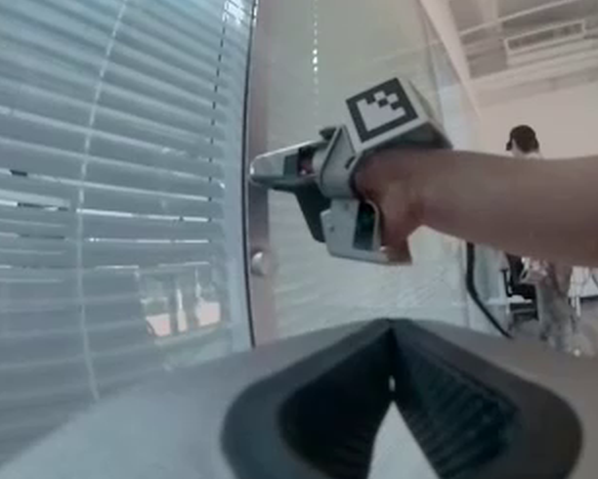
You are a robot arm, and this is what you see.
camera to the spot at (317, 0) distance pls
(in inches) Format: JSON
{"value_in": 18.5}
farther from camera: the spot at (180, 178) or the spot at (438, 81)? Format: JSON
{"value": "spot at (438, 81)"}
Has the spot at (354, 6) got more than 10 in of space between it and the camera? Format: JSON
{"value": true}
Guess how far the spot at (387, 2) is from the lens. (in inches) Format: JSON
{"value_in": 30.5}
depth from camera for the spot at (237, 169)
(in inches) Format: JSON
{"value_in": 13.8}
